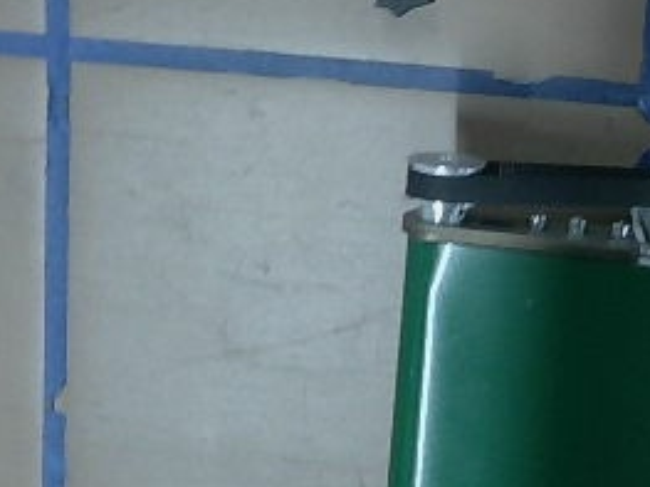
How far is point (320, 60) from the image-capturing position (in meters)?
0.459

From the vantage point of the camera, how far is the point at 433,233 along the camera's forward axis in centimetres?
39.6

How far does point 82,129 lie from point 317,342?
132mm

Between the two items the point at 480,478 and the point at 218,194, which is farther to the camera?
the point at 218,194

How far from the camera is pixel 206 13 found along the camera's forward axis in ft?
1.512

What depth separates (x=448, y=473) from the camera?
1.365 ft

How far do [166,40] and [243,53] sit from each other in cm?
3.2

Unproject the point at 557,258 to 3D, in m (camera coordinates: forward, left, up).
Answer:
(0.390, -0.080, -0.005)

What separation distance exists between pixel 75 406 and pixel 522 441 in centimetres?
20.7

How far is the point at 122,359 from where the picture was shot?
1.664 ft

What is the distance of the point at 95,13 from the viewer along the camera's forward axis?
0.468 metres

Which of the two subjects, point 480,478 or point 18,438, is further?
point 18,438

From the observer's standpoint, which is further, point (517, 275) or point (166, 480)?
point (166, 480)

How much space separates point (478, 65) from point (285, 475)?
19.7cm

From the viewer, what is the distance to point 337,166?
470 millimetres

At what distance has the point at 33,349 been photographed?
1.681 ft

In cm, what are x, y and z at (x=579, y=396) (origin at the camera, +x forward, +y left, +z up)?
(40.2, -8.9, -5.4)

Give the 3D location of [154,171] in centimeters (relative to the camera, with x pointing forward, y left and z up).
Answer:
(48.2, 7.0, 3.0)

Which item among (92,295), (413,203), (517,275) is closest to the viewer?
(517,275)

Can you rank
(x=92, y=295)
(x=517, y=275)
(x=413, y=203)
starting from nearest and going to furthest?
(x=517, y=275) → (x=413, y=203) → (x=92, y=295)

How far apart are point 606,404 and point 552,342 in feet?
0.097

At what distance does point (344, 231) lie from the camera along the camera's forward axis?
478 millimetres

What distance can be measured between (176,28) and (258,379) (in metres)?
0.152
